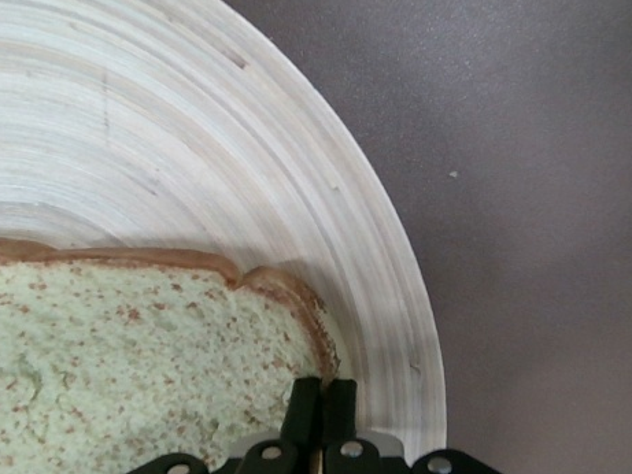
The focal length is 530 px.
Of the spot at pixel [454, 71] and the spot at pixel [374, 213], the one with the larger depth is the spot at pixel [454, 71].
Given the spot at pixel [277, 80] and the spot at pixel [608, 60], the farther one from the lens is the spot at pixel [608, 60].
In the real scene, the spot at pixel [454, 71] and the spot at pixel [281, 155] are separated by 3 inches, point to point.
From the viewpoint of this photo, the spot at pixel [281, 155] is 6 inches away.
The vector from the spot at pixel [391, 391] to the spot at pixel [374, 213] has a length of 2 inches.
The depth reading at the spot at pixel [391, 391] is 6 inches.
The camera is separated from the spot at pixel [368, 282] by 6 inches.
